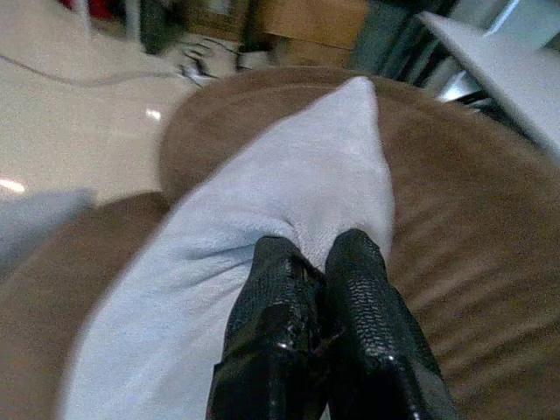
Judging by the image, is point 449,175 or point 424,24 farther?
point 424,24

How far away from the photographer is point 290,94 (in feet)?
1.658

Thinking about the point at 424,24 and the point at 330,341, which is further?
the point at 424,24

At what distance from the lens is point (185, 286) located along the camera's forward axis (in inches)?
4.97

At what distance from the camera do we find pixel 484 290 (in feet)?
1.269

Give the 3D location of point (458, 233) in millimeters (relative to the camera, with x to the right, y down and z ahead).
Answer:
(212, 29, 421)

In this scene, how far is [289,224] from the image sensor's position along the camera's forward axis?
10.8cm

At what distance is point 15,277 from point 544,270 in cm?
66.9

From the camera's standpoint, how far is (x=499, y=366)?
354 millimetres

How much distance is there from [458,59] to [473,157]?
34.6 cm

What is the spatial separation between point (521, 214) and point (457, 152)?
0.348 feet

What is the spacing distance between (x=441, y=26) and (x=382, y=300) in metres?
0.888

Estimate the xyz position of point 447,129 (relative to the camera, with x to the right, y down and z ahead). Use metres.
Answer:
(0.222, -0.106, 0.470)

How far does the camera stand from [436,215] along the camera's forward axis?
1.442ft

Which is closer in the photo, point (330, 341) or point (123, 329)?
point (330, 341)

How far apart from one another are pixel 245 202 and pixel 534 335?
1.210ft

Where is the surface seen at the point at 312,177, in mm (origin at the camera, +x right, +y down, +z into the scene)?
(11, -11, 127)

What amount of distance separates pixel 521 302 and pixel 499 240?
0.230 feet

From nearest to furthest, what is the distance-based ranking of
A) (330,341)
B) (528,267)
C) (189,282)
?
1. (330,341)
2. (189,282)
3. (528,267)

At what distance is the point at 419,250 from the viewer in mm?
442

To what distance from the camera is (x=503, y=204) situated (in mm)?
412

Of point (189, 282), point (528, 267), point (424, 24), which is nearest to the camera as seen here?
point (189, 282)

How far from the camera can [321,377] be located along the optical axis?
62mm
